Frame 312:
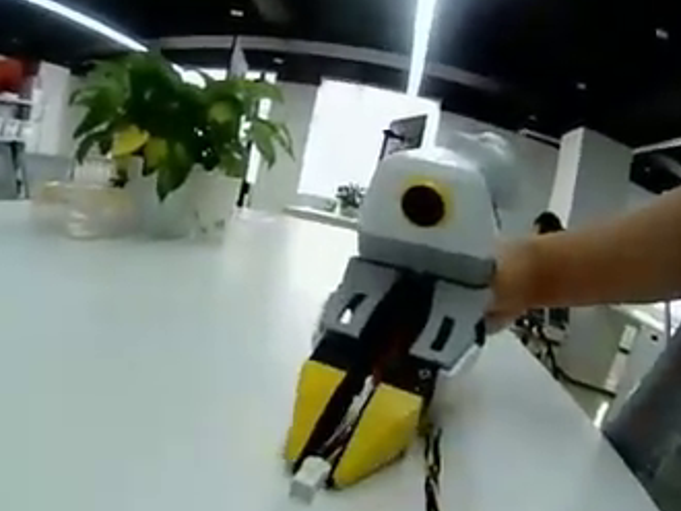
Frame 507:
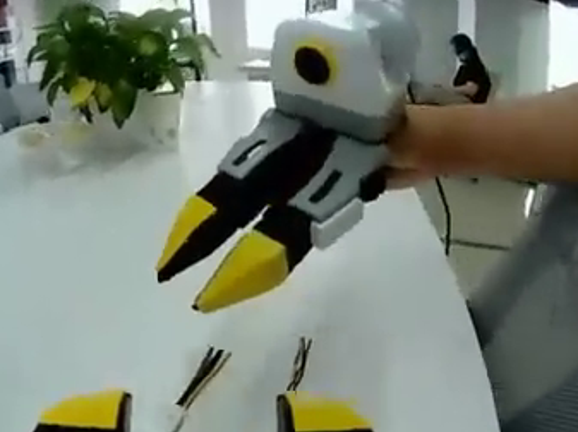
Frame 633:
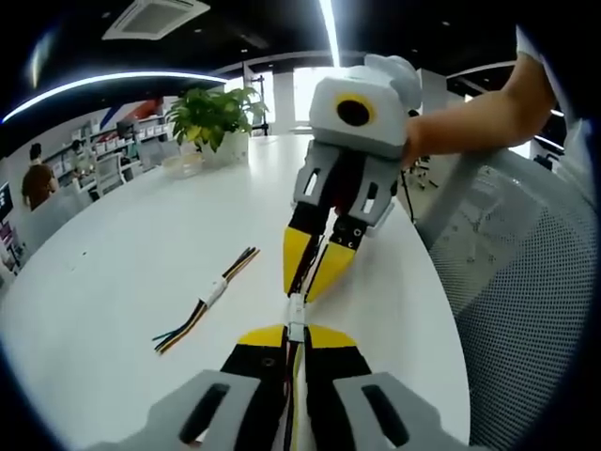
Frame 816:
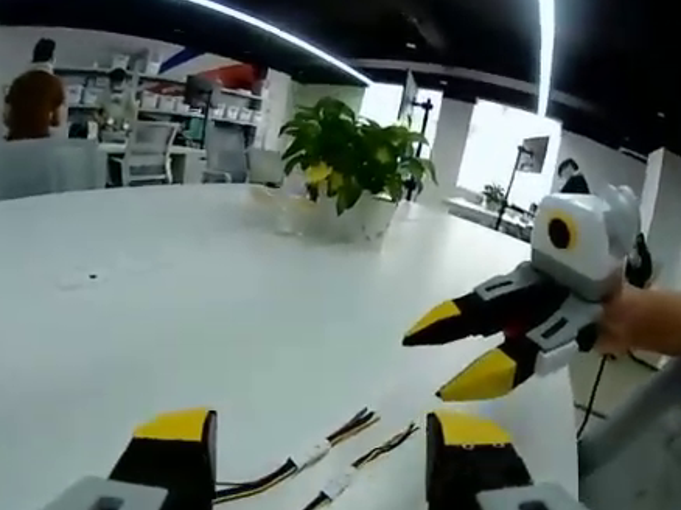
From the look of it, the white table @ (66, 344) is 22.3 centimetres from the camera.
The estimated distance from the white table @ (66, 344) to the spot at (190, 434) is 26.6 centimetres.
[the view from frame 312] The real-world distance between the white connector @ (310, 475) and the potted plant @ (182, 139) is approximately 58.7 centimetres.
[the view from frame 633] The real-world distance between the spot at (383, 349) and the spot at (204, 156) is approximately 72.5 centimetres.
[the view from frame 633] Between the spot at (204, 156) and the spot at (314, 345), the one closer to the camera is the spot at (314, 345).
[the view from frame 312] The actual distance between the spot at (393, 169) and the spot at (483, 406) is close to 16.9 centimetres.
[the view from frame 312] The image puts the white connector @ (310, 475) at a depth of 14.7 centimetres.
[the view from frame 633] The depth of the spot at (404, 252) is 22.1 centimetres.
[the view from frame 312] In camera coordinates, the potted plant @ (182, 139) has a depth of 62.0 centimetres.
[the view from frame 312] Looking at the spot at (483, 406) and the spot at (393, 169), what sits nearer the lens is the spot at (393, 169).
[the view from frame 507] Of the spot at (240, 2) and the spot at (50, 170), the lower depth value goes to the spot at (50, 170).
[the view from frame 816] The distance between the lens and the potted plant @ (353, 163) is 69.9 centimetres.
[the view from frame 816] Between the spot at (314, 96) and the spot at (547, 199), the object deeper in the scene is the spot at (314, 96).
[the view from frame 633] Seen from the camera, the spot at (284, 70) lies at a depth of 414.3 centimetres.
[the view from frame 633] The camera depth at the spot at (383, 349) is 12.2 centimetres.
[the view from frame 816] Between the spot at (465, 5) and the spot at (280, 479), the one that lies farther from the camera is the spot at (465, 5).
